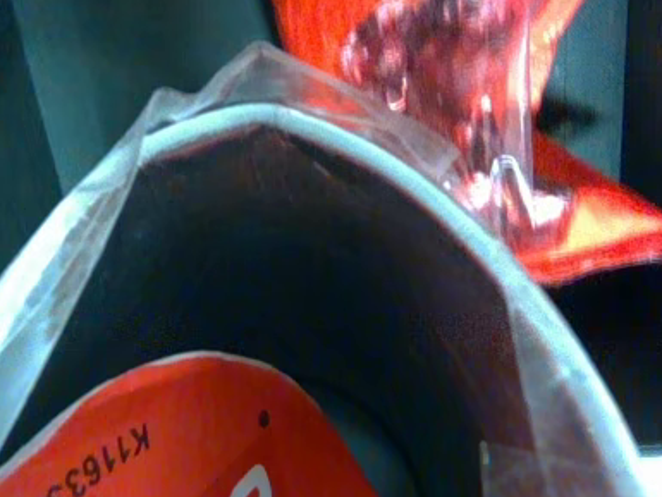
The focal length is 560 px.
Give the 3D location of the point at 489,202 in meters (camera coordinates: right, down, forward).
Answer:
(0.039, -0.012, 0.142)

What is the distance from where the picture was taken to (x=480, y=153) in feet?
0.463

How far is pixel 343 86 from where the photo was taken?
0.485 ft

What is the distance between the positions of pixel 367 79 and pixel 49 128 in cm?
10.9

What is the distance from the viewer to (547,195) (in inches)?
5.60

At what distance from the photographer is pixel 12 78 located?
161 mm

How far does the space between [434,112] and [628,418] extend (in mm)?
92

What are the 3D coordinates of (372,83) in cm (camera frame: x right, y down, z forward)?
(1.0, -4.2, 14.4)

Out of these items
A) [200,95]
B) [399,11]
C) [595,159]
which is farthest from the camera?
[595,159]

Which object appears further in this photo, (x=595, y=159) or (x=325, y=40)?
(x=595, y=159)

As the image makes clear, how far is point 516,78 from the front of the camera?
0.139 meters

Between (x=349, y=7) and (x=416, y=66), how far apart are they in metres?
0.022

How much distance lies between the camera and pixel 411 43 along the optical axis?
0.453 ft

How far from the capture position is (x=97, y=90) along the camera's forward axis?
0.175 m

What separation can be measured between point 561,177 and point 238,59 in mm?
100

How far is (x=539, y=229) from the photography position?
14.4 cm

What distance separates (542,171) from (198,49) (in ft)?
0.354

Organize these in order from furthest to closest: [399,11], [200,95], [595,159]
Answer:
1. [595,159]
2. [200,95]
3. [399,11]

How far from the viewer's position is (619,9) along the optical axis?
0.576ft

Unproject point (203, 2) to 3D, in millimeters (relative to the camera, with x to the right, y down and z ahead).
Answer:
(-40, -76, 168)

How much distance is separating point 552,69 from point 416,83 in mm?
65

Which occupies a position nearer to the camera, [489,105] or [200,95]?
[489,105]
